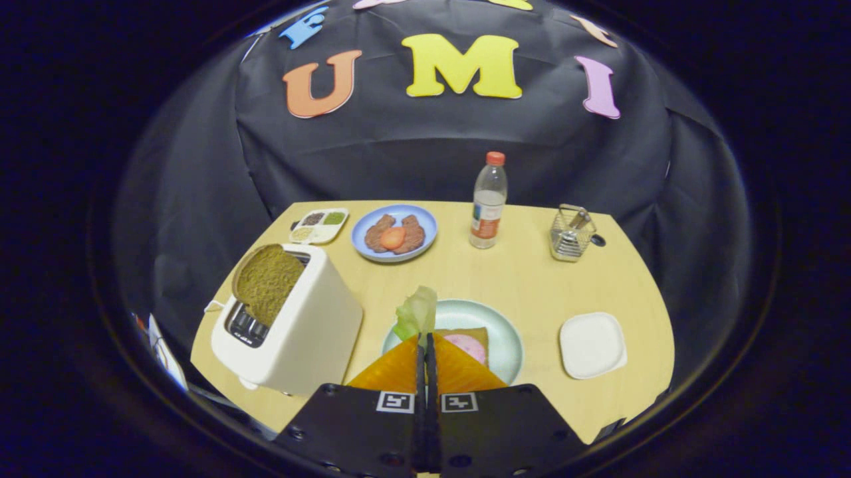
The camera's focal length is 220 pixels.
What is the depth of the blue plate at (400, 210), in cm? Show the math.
Actual span ≈ 20.9 cm
Opposite edges: (353, 244), (436, 223)
Span in pixels = √((436 - 353)² + (244 - 223)²) = 86 px
Depth = focal length · actual span / span in pixels = 220 · 20.9 / 86 = 53.5 cm
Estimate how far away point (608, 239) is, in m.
0.47
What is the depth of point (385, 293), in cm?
38.9
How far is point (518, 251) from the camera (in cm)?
46.4
